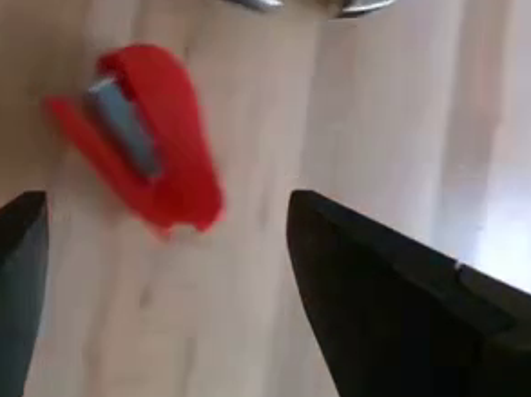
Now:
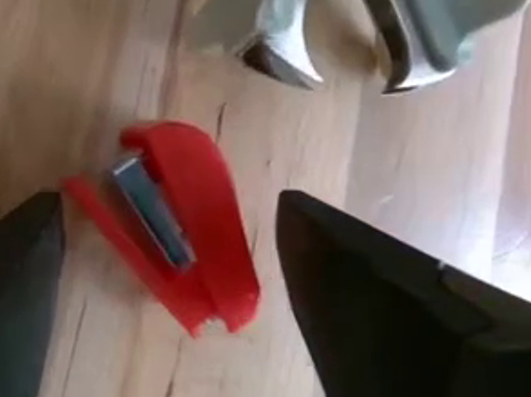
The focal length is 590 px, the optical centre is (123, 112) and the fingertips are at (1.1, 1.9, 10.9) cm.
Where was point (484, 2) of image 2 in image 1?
out of view
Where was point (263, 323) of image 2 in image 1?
[230, 224]
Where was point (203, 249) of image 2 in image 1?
[172, 161]
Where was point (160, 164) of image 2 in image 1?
[134, 84]
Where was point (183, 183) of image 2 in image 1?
[155, 102]
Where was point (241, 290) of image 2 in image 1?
[208, 196]
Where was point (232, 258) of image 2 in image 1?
[199, 167]
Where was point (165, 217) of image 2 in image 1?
[137, 132]
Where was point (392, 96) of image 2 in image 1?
[344, 21]
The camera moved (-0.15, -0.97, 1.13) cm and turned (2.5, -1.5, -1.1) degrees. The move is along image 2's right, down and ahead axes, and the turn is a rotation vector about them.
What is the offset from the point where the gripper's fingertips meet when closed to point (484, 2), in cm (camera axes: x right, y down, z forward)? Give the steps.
Match in image 1: out of view, so can't triangulate
Estimated depth ~ 10.5 cm
Right of the camera = (x - centre x) * depth / focal length = (484 - 123) * 10.5 / 590 = 6.4 cm
Down from the camera = (y - centre y) * depth / focal length = (2 - 112) * 10.5 / 590 = -2.0 cm
Offset = (right, down, depth) - fingertips = (6.4, -2.0, 10.5) - (1.1, 1.9, 10.9) = (5.3, -3.9, -0.4) cm
If I closed now, would that point be between the fingertips? no
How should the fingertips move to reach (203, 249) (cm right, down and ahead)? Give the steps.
Match in image 1: (172, 161)
Lens distortion: small
With the camera's turn undone = (172, 161) rotated by (-2.5, 1.5, 1.1) degrees = (187, 188)
Disparity in y = 188 - 249 = -61 px
Pixels from centre = 188 - 112 = 76 px
Depth = (focal length * move down - pixels from centre * move ahead) / disparity = (590 * (-0.97) - 76 * 1.13) / (-61) = (-572.3 - 85.88) / (-61) = -658.18 / (-61) = 10.8 cm
Right of the camera = (x - centre x) * depth / focal length = (203 - 123) * 10.8 / 590 = 1.5 cm
Down from the camera = (y - centre y) * depth / focal length = (249 - 112) * 10.8 / 590 = 2.5 cm
Offset = (right, down, depth) - fingertips = (1.5, 2.5, 10.8) - (1.1, 1.9, 10.9) = (0.4, 0.6, -0.1) cm
If I closed now, would that point be between the fingertips? yes
